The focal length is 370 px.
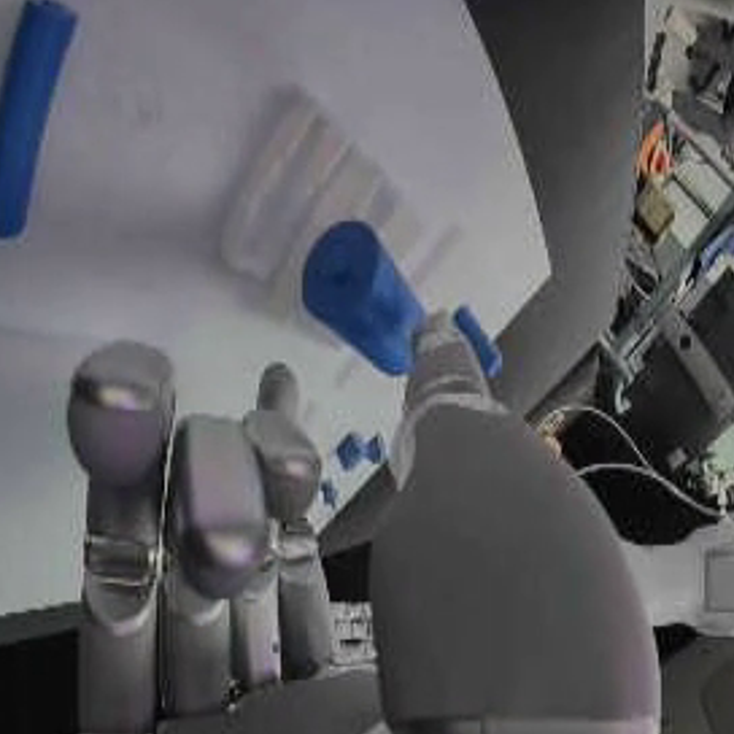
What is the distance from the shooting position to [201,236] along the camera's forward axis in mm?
128

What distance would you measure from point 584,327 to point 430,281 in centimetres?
44.2

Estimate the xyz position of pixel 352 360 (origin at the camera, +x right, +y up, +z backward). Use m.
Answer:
(-0.009, 0.004, -0.235)

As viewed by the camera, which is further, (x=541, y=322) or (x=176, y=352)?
(x=541, y=322)

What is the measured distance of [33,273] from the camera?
91 millimetres

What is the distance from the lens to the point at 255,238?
14.3 cm

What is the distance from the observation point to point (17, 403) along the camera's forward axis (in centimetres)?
10.5

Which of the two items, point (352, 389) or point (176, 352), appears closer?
point (176, 352)

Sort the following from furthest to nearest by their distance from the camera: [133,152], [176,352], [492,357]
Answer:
[492,357] > [176,352] > [133,152]

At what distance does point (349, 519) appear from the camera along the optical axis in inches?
20.50

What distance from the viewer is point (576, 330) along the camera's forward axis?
0.525 meters

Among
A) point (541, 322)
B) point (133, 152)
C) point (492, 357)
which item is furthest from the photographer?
point (541, 322)

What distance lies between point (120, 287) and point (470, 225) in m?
0.186

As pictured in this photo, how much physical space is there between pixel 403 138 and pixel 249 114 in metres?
0.068

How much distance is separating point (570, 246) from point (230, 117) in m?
0.321

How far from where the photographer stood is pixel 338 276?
5.83 inches

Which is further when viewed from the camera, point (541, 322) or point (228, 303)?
point (541, 322)

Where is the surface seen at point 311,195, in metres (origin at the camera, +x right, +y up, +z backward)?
(-0.022, 0.057, -0.145)

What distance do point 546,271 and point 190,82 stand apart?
31.6cm

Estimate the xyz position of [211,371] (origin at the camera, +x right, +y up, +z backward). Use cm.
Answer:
(-7.5, 0.0, -16.9)

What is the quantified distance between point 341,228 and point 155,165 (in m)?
0.074

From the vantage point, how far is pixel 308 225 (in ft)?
0.504

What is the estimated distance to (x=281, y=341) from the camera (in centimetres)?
18.8
